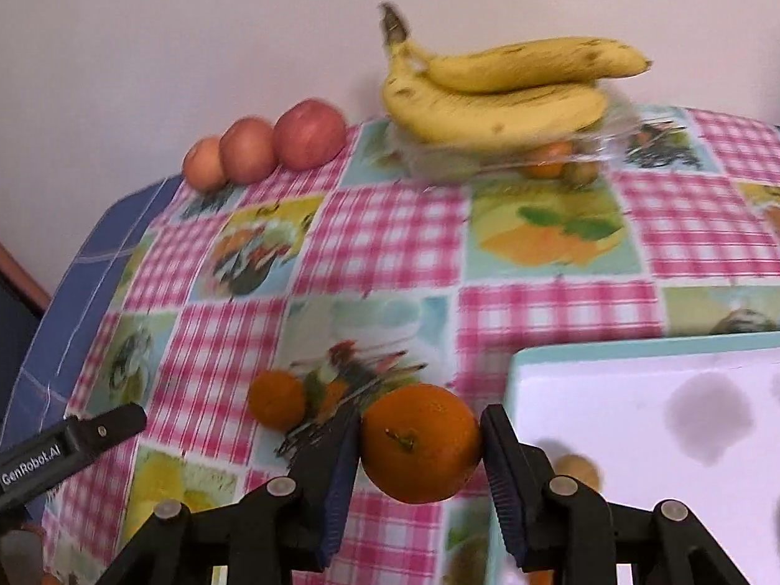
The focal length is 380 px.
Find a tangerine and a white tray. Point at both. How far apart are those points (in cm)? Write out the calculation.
Tangerine: pixel (420, 435), depth ~ 9.8 cm
White tray: pixel (728, 427), depth ~ 14.5 cm
Difference in the image plane ~ 16.5 cm
Depth difference = 14.5 - 9.8 = 4.7 cm
Straight-line distance = sqrt(difference in the image plane**2 + depth difference**2) = sqrt(16.5**2 + 4.7**2) = 17.2 cm
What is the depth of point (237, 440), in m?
0.218
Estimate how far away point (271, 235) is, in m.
0.312
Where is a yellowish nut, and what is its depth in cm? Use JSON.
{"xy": [575, 466], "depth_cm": 14.5}
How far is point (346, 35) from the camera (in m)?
0.316
